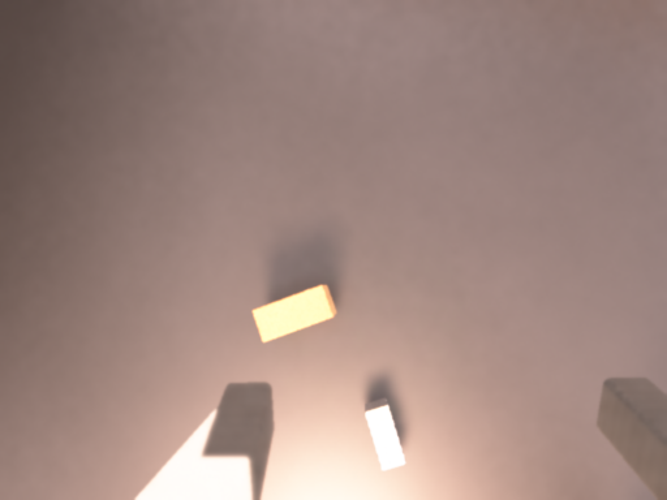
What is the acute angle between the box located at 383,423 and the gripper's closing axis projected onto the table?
roughly 74 deg
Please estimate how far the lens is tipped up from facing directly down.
roughly 6 deg
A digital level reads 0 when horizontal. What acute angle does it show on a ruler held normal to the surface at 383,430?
roughly 90 deg
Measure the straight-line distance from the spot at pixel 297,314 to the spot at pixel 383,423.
roughly 13.5 centimeters
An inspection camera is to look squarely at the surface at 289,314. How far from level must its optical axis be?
roughly 90 deg
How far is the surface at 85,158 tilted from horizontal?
roughly 0 deg
